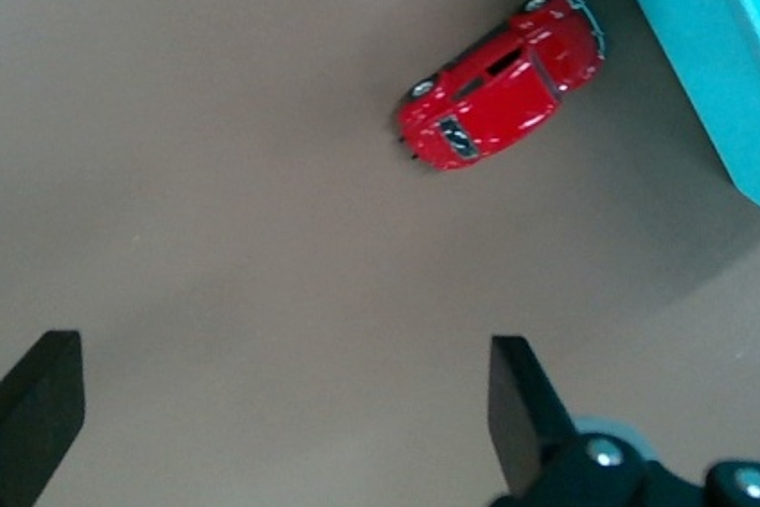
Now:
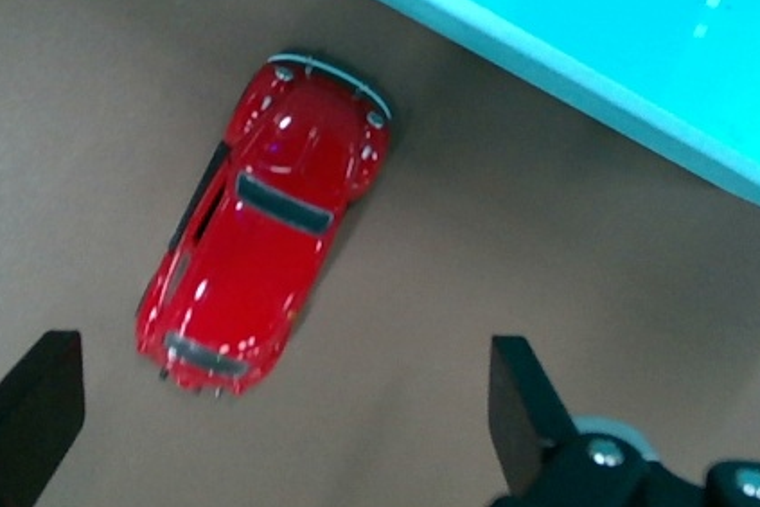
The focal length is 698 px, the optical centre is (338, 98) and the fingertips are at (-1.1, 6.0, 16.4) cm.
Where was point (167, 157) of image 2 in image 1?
[469, 14]
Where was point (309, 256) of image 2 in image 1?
[545, 110]
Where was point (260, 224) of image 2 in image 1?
[532, 80]
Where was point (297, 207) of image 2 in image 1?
[550, 81]
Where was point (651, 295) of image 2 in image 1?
[666, 225]
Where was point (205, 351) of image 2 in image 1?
[465, 134]
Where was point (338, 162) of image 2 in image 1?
[577, 67]
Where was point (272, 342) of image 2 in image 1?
[499, 147]
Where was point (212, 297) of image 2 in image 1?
[487, 106]
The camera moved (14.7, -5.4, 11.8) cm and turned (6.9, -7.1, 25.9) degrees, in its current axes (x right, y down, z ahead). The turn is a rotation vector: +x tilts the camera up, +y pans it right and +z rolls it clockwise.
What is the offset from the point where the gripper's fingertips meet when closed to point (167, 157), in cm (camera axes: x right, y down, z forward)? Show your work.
Same point in image 1: (469, 14)
Lens distortion: small
With the camera's turn undone = (469, 14) rotated by (-6.9, 7.1, -25.9) degrees = (524, 26)
Disparity in x = 524 - 167 = 357 px
Pixels from centre = 524 - 338 = 186 px
Depth = (focal length · move right - pixels from centre · move ahead) / disparity = (698 · 14.7 - 186 · 11.8) / 357 = (10260.6 - 2194.8) / 357 = 8065.8 / 357 = 22.6 cm
Right of the camera = (x - centre x) · depth / focal length = (167 - 338) · 22.6 / 698 = -5.5 cm
Down from the camera = (y - centre y) · depth / focal length = (157 - 98) · 22.6 / 698 = 1.9 cm
Offset = (right, down, depth) - fingertips = (-5.5, 1.9, 22.6) - (-1.1, 6.0, 16.4) = (-4.4, -4.1, 6.2) cm
Is that point where the fingertips would close? no
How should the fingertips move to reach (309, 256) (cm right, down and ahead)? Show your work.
Same point in image 1: (545, 110)
Lens distortion: small
With the camera's turn undone = (545, 110) rotated by (-6.9, 7.1, -25.9) degrees = (643, 78)
Disparity in x = 643 - 309 = 334 px
Pixels from centre = 643 - 338 = 305 px
Depth = (focal length · move right - pixels from centre · move ahead) / disparity = (698 · 14.7 - 305 · 11.8) / 334 = (10260.6 - 3599) / 334 = 6661.6 / 334 = 19.9 cm
Right of the camera = (x - centre x) · depth / focal length = (309 - 338) · 19.9 / 698 = -0.8 cm
Down from the camera = (y - centre y) · depth / focal length = (256 - 98) · 19.9 / 698 = 4.5 cm
Offset = (right, down, depth) - fingertips = (-0.8, 4.5, 19.9) - (-1.1, 6.0, 16.4) = (0.3, -1.5, 3.5) cm
Is that point where the fingertips would close? no
